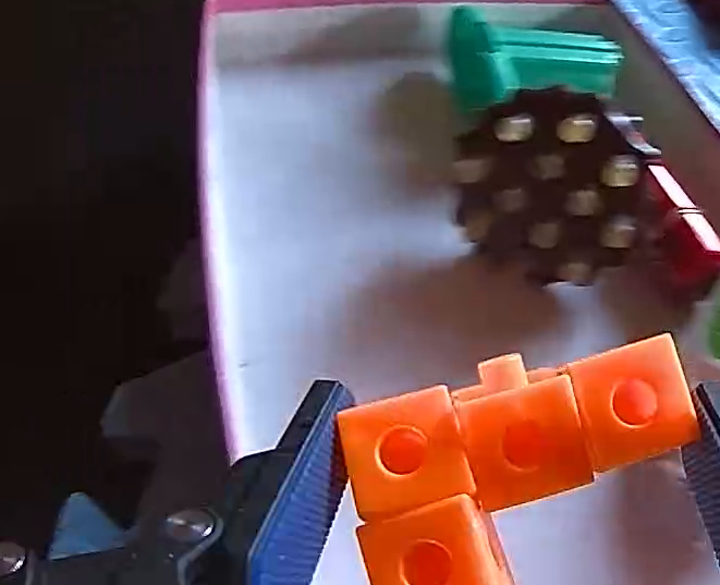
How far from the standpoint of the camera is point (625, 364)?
104mm

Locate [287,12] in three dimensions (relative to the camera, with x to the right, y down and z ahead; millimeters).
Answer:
(-34, -114, 261)

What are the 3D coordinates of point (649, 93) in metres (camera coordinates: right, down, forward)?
(0.122, -0.085, 0.257)

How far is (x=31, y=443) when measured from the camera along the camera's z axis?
18.4 cm

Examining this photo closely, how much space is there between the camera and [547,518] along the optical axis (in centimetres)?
17.0

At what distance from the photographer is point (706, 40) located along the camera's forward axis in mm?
326

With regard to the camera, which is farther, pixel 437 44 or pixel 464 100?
pixel 437 44

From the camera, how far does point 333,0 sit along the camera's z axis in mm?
263

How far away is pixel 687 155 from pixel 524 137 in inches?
3.98

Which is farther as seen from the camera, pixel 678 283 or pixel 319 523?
pixel 678 283

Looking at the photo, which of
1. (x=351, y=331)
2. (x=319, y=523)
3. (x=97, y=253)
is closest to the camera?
(x=319, y=523)

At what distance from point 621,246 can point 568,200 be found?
2.1 cm

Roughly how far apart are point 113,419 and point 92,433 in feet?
0.037

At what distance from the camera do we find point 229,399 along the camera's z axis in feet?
0.510

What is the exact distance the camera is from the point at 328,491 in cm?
10.8

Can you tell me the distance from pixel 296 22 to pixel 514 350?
0.534 ft

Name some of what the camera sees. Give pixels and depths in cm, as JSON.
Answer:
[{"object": "pink-rimmed white tray", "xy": [303, 327], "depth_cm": 20.2}, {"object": "red cylinder", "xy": [687, 231], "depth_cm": 20.3}, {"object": "brown studded ball", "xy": [548, 179], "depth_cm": 18.4}]

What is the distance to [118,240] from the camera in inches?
9.02
